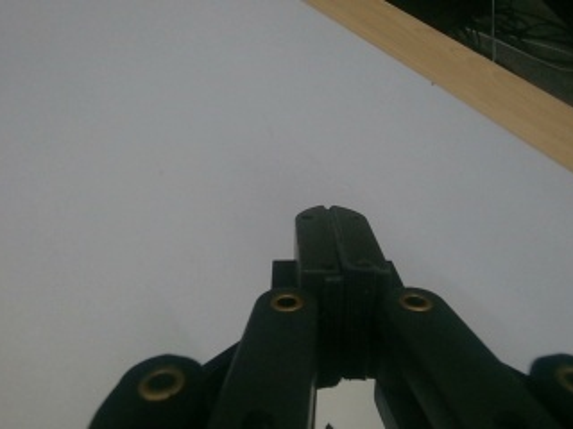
### For this photo, is pixel (351, 345) or pixel (68, 183) closer to the camera?
[a] pixel (68, 183) [b] pixel (351, 345)
b

### how far away is pixel (24, 145) from the camera in this shot
[a] 5.6 cm [b] 15.3 cm [c] 25.1 cm [d] 9.3 cm
c

### What's nearer the camera in this picture, pixel (128, 95) or pixel (264, 242)?
[a] pixel (128, 95) [b] pixel (264, 242)
b

### Has pixel (545, 254) got more than 40 cm of space between it and the camera?
[a] Yes [b] No
b

### Range to pixel (359, 269)?
[a] 13.1 cm [b] 6.7 cm
b

### Pixel (545, 254) from pixel (24, 145), distance?
[a] 32.9 cm [b] 20.0 cm
a

